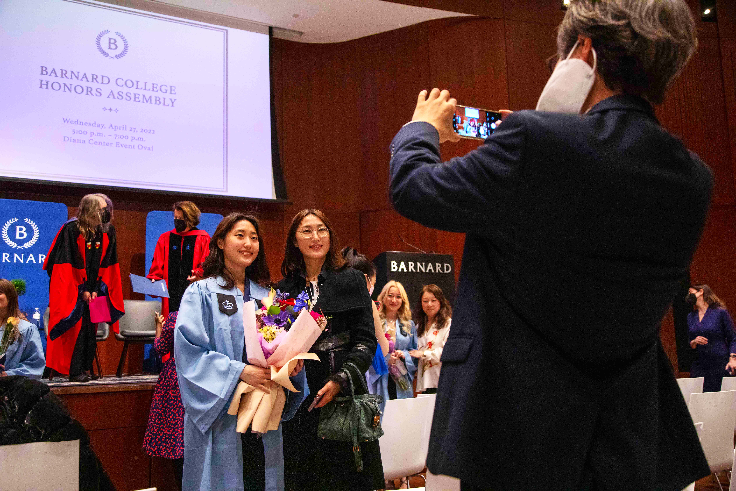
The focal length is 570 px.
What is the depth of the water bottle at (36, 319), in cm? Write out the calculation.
Edge pixels: (38, 307), (37, 327)
True size ≈ 20.1 cm
Apparent size = √((38 - 37)² + (327 - 307)²) = 20 px
Distance = focal length · true size / apparent size = 570 · 20.1 / 20 = 572.9 cm
